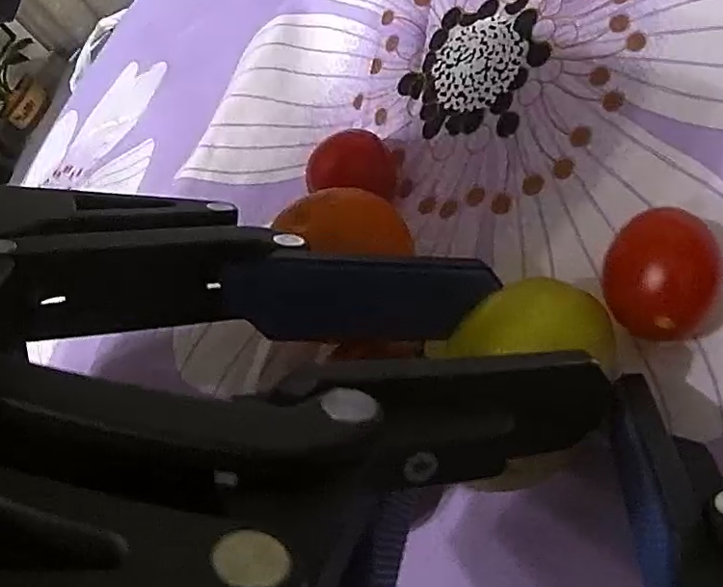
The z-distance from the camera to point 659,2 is 5.3 in.
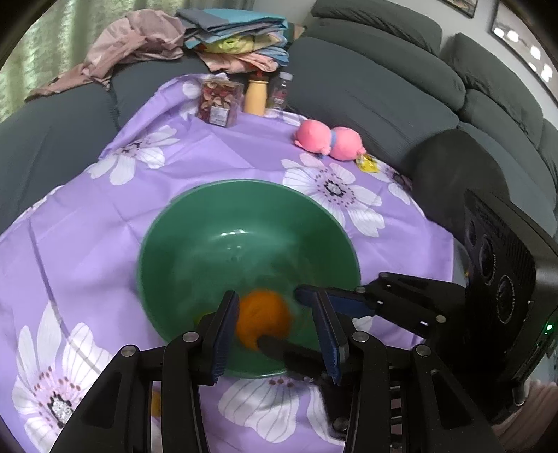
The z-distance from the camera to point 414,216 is 18.4 in.
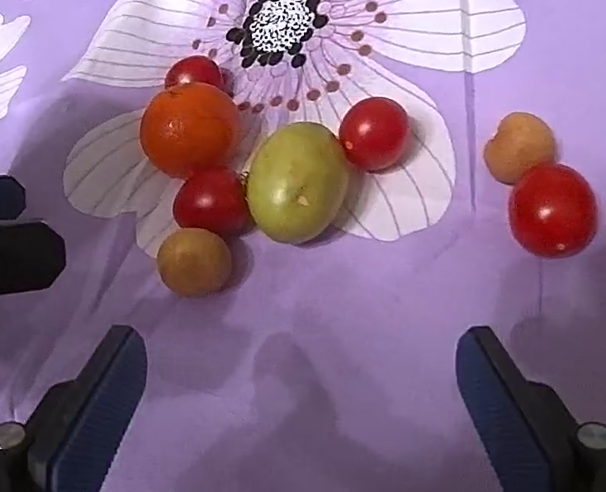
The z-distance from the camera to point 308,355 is 6.3 in.
